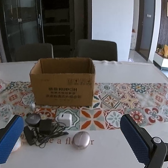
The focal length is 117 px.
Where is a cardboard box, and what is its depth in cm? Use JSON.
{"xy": [63, 82], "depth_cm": 40.1}
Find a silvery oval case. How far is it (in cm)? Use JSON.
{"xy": [81, 140], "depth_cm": 31.3}
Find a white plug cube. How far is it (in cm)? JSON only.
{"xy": [63, 118], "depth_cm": 36.6}
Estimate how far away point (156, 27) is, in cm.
203.7
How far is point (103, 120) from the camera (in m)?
0.405
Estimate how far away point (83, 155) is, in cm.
29.5
